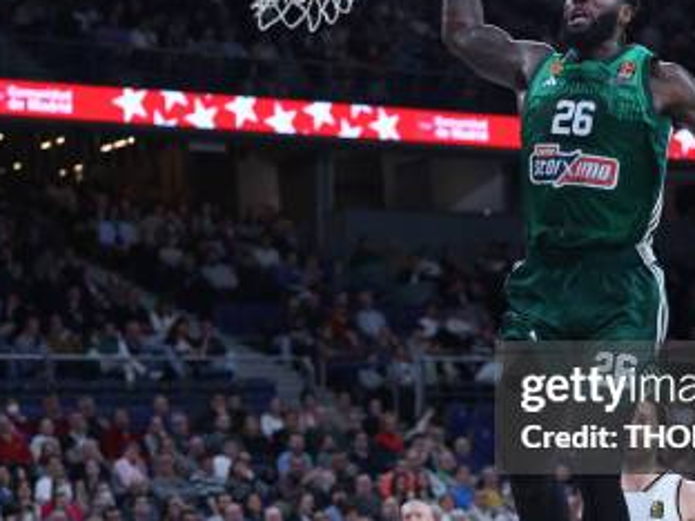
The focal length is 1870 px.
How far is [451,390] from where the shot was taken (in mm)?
22226

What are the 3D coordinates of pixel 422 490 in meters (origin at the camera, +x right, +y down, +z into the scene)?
(0.72, 2.24, 18.09)

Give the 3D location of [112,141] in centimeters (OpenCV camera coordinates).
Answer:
(-341, -173, 2715)

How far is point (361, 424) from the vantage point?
20319 mm

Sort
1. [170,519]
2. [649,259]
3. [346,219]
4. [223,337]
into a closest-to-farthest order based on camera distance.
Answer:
[649,259], [170,519], [223,337], [346,219]

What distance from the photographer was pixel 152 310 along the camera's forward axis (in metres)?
22.1

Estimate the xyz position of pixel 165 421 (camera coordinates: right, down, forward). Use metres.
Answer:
(-1.80, 1.60, 18.56)

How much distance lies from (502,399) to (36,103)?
52.1 feet

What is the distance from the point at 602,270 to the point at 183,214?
19712 mm

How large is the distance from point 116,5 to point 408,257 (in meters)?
6.04

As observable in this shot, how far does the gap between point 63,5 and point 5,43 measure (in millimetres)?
1105

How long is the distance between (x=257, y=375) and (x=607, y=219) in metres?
16.7

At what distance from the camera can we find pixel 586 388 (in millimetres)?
5461

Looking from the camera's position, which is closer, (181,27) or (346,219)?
(181,27)

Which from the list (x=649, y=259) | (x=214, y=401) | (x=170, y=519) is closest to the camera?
(x=649, y=259)

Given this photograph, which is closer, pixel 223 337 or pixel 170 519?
pixel 170 519

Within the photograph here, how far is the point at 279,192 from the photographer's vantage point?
28.7m

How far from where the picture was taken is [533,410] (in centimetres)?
606

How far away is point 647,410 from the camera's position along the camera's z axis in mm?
6103

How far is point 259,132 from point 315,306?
2278 mm

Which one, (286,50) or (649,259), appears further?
(286,50)

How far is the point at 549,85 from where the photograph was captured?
5674mm

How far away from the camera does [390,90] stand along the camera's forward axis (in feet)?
79.1
